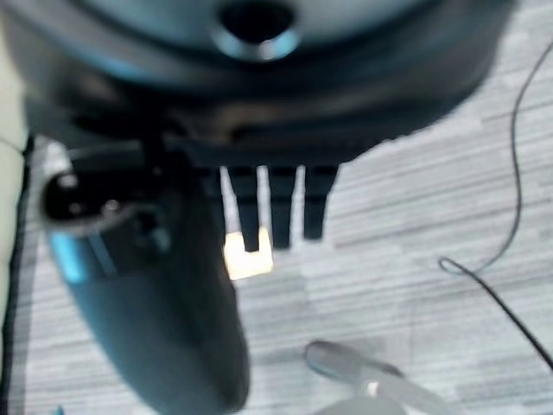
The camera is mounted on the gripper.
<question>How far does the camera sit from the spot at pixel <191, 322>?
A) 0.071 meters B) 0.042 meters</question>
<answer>A</answer>
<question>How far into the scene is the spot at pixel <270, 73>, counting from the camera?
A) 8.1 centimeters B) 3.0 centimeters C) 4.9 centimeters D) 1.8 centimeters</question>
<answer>C</answer>
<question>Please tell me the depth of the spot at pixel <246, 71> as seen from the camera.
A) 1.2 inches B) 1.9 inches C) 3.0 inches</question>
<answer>B</answer>
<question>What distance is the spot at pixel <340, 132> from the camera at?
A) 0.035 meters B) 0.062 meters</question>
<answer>B</answer>
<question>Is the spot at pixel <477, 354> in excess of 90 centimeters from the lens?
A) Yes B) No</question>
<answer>B</answer>
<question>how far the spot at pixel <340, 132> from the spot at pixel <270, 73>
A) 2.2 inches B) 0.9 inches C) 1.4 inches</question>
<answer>B</answer>
